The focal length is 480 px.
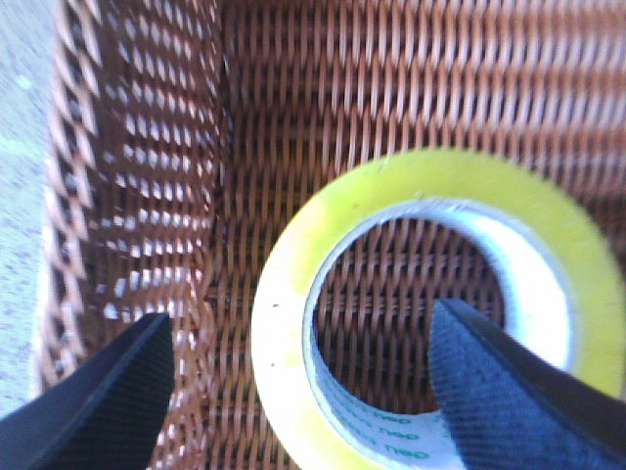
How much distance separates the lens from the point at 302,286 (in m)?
0.163

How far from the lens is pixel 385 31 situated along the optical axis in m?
0.208

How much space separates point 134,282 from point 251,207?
5.8cm

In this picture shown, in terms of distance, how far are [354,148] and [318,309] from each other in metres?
0.071

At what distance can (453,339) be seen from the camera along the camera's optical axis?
0.097m

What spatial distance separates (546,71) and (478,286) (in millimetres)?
94

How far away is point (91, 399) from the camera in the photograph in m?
0.069

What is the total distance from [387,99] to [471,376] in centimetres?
14.2

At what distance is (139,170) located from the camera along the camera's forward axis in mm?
179

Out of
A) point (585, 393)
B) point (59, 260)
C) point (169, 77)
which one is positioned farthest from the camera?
point (169, 77)

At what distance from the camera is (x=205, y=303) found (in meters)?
0.207

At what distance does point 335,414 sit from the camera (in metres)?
0.163

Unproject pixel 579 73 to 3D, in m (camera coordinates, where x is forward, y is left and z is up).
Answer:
(0.202, -0.111, 0.058)

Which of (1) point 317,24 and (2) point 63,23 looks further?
(1) point 317,24

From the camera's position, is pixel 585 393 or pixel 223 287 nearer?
pixel 585 393

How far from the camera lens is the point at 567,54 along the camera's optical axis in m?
0.202

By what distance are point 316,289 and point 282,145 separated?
0.075 meters

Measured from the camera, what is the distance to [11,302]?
0.749 feet

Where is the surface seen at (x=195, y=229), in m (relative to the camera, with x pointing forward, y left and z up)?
(0.204, 0.050, -0.007)

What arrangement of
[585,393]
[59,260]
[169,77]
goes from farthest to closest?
[169,77], [59,260], [585,393]

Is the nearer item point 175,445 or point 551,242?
point 551,242

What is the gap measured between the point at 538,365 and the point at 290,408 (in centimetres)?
10.3

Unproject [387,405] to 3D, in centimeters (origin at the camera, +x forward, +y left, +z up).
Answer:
(20.1, -3.1, -8.0)
